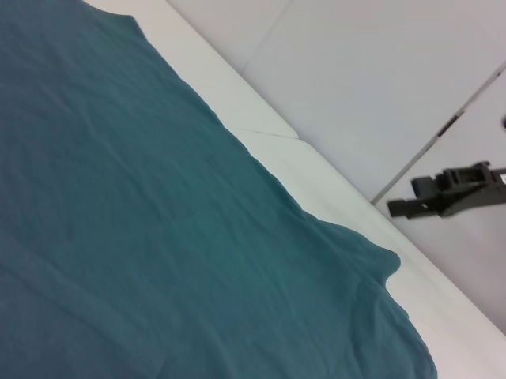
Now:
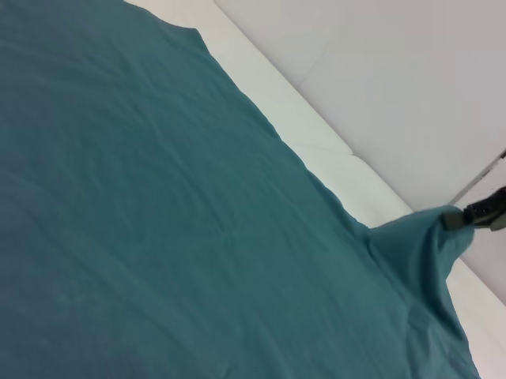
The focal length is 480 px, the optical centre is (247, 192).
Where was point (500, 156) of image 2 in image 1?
[438, 134]
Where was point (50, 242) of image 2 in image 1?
out of view
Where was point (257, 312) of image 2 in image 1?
[197, 302]
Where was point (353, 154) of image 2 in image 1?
[298, 138]
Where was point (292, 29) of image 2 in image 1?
[233, 14]
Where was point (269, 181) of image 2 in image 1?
[212, 169]
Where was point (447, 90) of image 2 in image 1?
[386, 71]
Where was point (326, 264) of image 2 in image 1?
[270, 248]
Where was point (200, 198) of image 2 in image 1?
[136, 190]
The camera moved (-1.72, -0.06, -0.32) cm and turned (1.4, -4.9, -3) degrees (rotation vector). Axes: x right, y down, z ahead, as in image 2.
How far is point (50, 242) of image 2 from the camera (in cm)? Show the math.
Match in image 1: out of view, so can't triangulate
Depth ≈ 26.6 cm
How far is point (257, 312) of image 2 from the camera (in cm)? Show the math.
Match in image 1: (197, 302)
Lens distortion: small
Corrected for the turn = (197, 302) rotated by (-1.4, 4.9, 3) degrees = (232, 312)
Shift in x = 232 − 257 = -25 px
Pixels from centre = 232 − 247 = -15 px
Depth = (focal length × move right − pixels from centre × move ahead) / shift = (480 × (-1.72) − (-15) × (-0.32)) / (-25) = (-825.6 − 4.8) / (-25) = -830.4 / (-25) = 33.2 cm
